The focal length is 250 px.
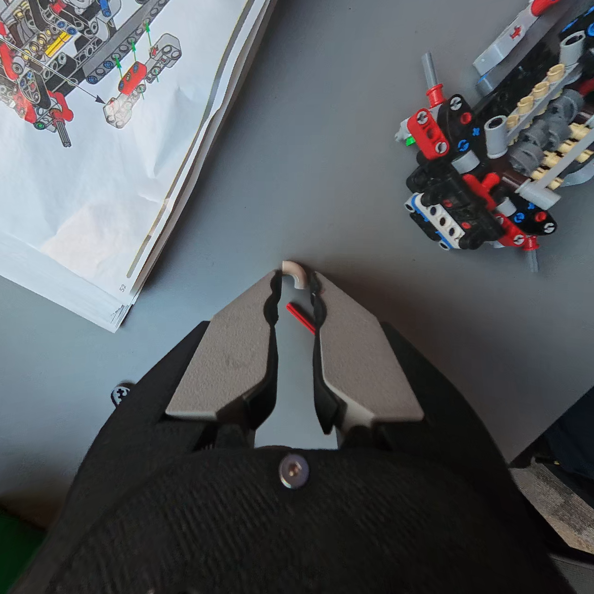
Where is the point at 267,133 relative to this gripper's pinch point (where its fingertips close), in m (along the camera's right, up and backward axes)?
(-0.016, 0.074, 0.016)

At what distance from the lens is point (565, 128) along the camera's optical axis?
0.114 meters

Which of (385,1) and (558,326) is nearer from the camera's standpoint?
(385,1)

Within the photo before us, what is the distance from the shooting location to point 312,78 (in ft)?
0.428

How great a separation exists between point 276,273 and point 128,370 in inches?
4.85

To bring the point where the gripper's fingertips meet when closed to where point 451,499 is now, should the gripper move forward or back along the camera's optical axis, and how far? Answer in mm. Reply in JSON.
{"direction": "back", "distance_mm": 106}

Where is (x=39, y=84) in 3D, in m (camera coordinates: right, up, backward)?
(-0.117, 0.097, -0.113)

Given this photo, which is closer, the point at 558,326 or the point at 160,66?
the point at 160,66

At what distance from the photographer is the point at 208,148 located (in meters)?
0.123

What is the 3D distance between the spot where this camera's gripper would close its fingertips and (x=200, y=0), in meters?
0.126

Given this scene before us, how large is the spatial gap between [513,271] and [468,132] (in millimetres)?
100

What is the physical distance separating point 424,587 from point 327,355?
5.0 cm

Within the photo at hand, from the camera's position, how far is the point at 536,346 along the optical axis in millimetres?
181

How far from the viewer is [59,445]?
0.571 ft

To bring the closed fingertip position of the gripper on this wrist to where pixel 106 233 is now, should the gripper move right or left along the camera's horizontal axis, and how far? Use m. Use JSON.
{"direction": "left", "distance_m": 0.097}

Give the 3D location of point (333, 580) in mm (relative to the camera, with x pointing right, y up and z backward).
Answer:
(6, -43, -38)

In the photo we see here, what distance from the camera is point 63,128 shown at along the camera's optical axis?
0.118 metres

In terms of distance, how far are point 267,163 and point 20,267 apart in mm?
152

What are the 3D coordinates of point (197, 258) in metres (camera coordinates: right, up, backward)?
(-0.060, 0.023, -0.150)

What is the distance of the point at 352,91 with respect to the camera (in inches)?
5.25

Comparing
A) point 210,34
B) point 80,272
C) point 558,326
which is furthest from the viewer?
point 558,326

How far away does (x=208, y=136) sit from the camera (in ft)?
0.398

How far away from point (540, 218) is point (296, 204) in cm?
12.7

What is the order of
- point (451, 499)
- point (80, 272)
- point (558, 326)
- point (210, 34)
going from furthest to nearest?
point (558, 326) → point (80, 272) → point (210, 34) → point (451, 499)

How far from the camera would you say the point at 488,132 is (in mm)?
108

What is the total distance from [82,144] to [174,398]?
13.4 cm

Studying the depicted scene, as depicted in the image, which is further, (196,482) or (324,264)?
(324,264)
